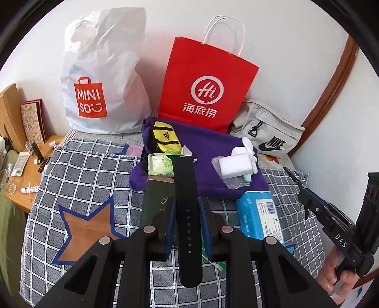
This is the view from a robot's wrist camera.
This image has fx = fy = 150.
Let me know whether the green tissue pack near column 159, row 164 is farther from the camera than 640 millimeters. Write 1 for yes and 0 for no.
0
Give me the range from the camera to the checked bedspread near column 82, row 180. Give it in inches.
10.3 inches.
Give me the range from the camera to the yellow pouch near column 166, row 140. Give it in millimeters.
360 millimeters.
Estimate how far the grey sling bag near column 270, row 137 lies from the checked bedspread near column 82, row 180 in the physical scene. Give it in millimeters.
571 millimeters.
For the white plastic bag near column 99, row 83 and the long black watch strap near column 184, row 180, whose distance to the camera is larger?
The white plastic bag.
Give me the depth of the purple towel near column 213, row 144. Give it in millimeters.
445 millimeters.
